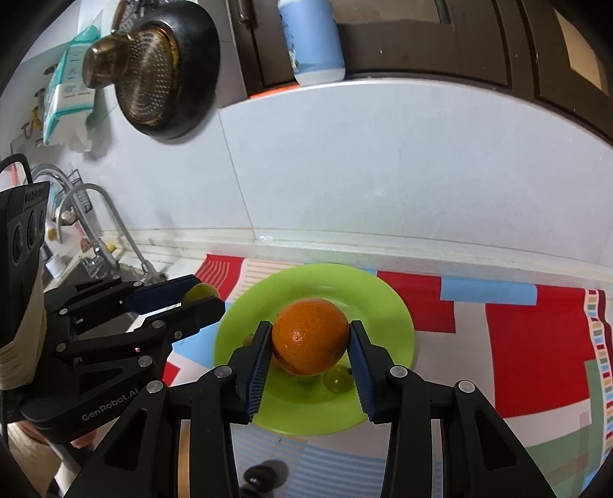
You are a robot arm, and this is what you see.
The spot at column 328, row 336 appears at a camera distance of 0.098 m.
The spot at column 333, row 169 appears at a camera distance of 0.250 m.
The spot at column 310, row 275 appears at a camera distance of 0.311 m.
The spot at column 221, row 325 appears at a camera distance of 0.264 m.
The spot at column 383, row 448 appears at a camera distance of 0.151 m.
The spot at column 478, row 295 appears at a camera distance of 0.243 m.
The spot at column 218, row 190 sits 0.321 m from the camera.
